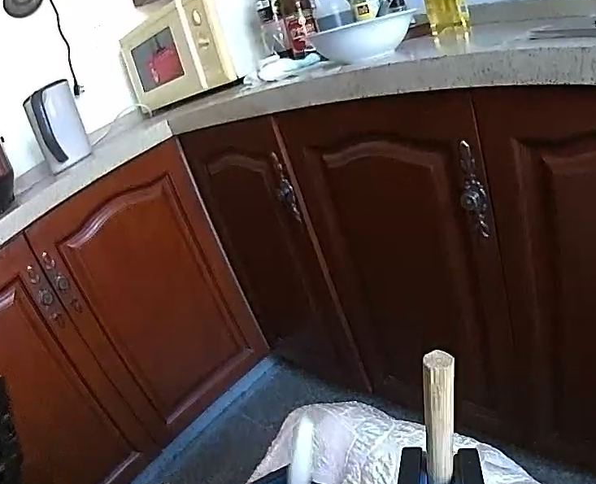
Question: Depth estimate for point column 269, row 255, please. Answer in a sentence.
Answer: The camera is separated from point column 269, row 255 by 113.6 cm.

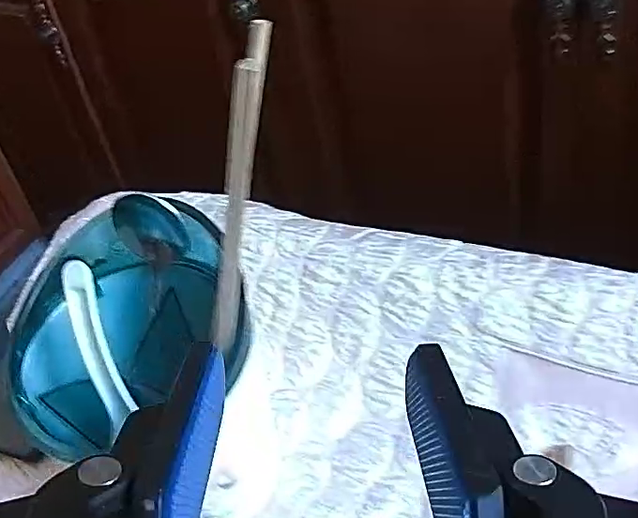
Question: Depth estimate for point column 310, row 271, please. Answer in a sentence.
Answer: The camera is separated from point column 310, row 271 by 35.7 cm.

